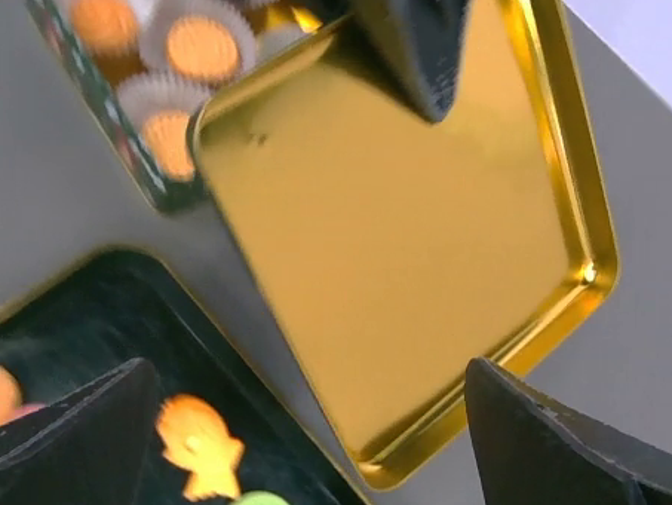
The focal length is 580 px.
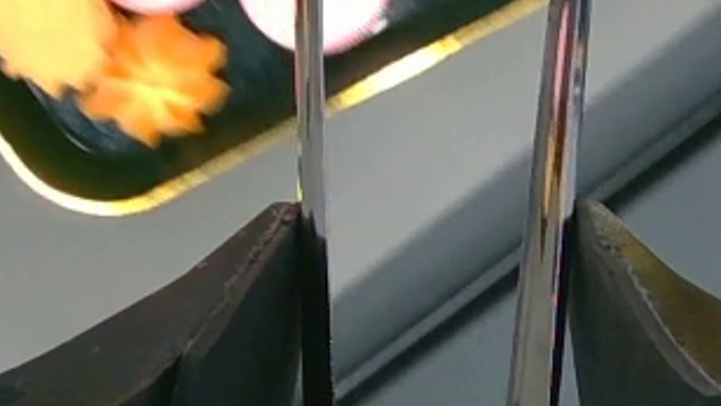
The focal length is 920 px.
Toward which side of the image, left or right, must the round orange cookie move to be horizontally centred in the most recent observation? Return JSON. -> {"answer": "right"}
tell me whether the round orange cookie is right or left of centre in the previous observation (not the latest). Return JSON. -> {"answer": "left"}
